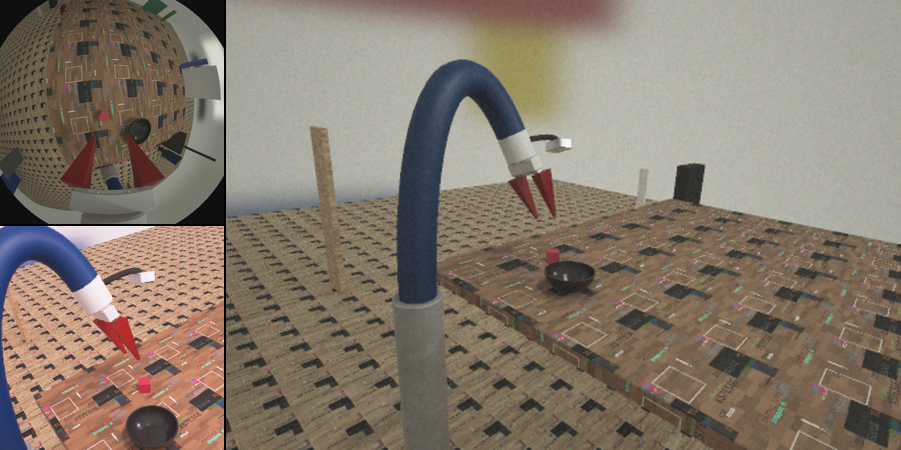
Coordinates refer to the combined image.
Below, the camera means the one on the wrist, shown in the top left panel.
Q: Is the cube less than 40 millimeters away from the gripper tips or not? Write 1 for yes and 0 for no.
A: 0
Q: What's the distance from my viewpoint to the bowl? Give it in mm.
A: 325
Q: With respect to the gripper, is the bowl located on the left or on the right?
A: right
